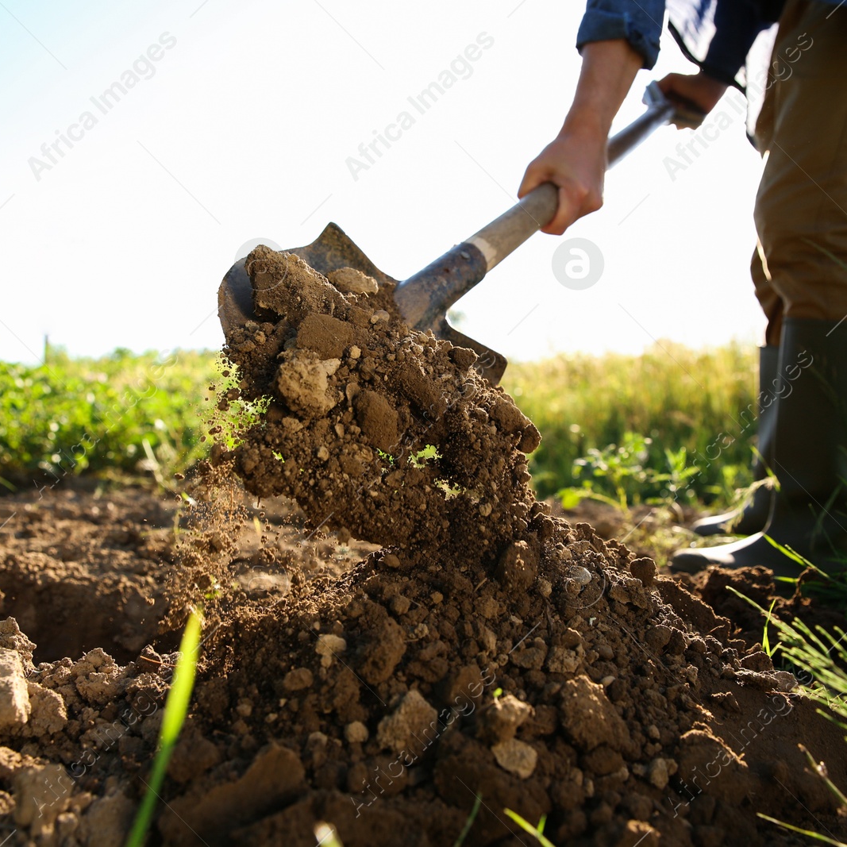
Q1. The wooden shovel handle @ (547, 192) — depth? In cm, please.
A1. 101.6 cm

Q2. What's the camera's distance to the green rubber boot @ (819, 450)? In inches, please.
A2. 42.8 in

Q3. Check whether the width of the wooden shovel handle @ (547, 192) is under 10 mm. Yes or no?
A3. no

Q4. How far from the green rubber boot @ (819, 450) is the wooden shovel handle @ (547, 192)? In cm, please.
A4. 47.4 cm

